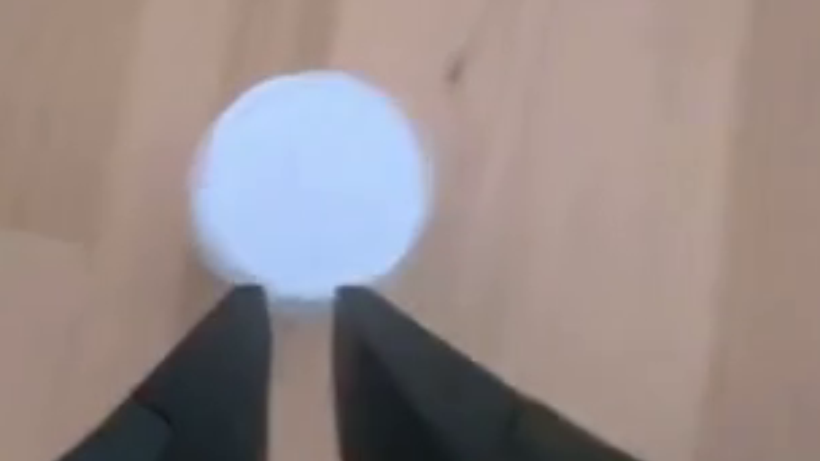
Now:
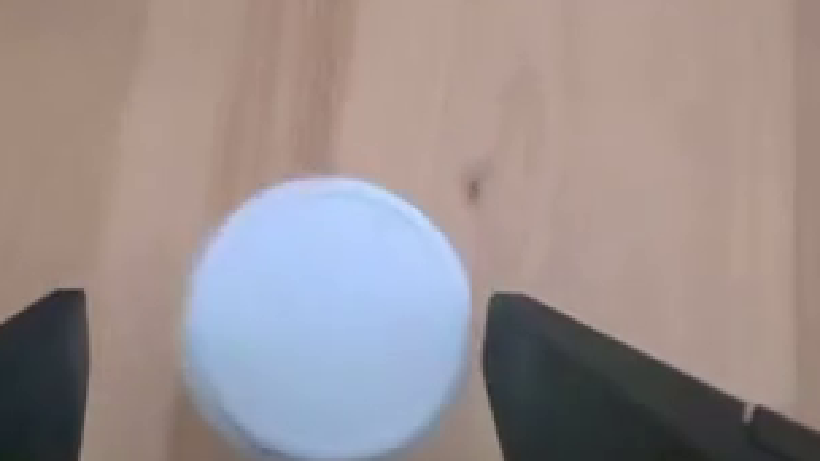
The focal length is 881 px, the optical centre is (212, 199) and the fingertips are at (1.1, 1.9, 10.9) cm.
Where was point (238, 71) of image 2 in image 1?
out of view
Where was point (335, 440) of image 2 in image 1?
[317, 286]
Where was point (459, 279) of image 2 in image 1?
[421, 169]
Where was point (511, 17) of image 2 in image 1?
out of view
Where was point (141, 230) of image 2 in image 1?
[158, 112]
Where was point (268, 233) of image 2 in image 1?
[271, 122]
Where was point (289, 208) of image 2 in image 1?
[284, 101]
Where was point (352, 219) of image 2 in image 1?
[337, 114]
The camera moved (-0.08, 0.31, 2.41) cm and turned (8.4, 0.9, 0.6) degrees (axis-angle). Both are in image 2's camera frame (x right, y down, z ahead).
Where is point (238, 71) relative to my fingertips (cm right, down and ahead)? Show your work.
Same point in image 1: out of view, so can't triangulate
Estimated depth ~ 19.4 cm
Right of the camera = (x - centre x) * depth / focal length = (238 - 212) * 19.4 / 881 = 0.6 cm
Down from the camera = (y - centre y) * depth / focal length = (71 - 199) * 19.4 / 881 = -2.8 cm
From the fingertips = (right, down, depth) - fingertips = (0.6, -2.8, 19.4) - (1.1, 1.9, 10.9) = (-0.5, -4.7, 8.5) cm
Between the fingers? no
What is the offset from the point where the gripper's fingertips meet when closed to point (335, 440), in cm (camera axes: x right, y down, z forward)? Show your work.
Same point in image 1: (317, 286)
Lens distortion: small
Corrected for the turn = (317, 286) rotated by (-8.4, -0.9, -0.6) degrees = (307, 418)
Parallax in x = 307 - 335 = -28 px
Pixels from centre = 307 - 212 = 95 px
Depth = (focal length * move right - pixels from centre * move ahead) / parallax = (881 * (-0.08) - 95 * 2.41) / (-28) = (-70.48 - 228.95) / (-28) = -299.43 / (-28) = 10.7 cm
Right of the camera = (x - centre x) * depth / focal length = (335 - 212) * 10.7 / 881 = 1.5 cm
Down from the camera = (y - centre y) * depth / focal length = (440 - 199) * 10.7 / 881 = 2.9 cm
From the fingertips = (right, down, depth) - fingertips = (1.5, 2.9, 10.7) - (1.1, 1.9, 10.9) = (0.4, 1.0, -0.2) cm
Between the fingers? yes
